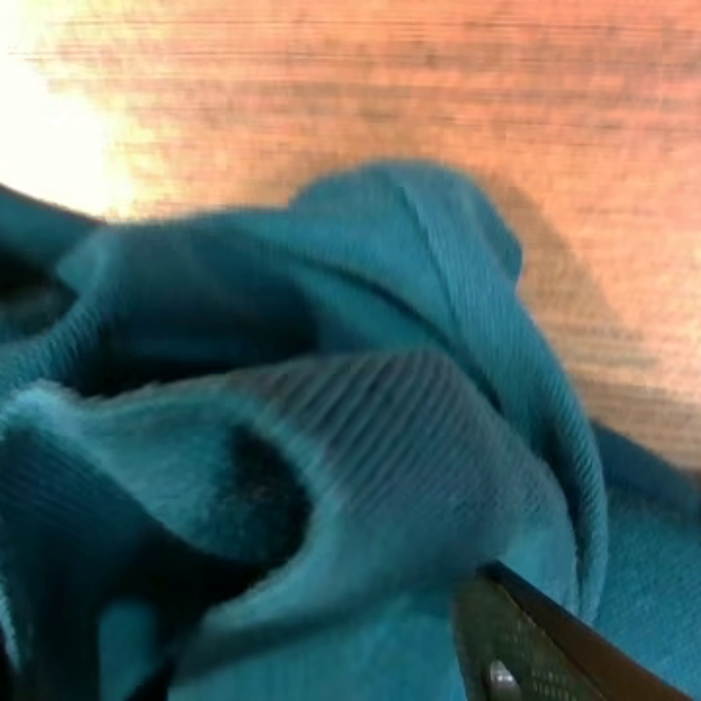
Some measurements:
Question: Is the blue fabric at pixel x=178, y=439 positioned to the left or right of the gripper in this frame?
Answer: left

